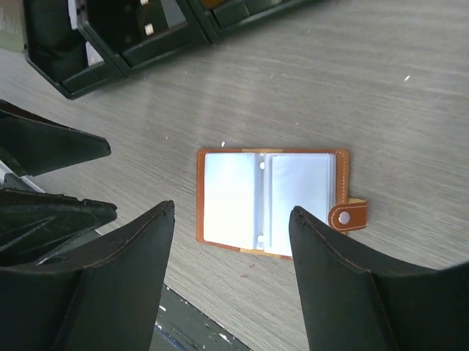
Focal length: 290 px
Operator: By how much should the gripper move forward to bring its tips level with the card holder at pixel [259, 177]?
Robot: 9.2 cm
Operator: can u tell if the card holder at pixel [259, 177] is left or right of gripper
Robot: right
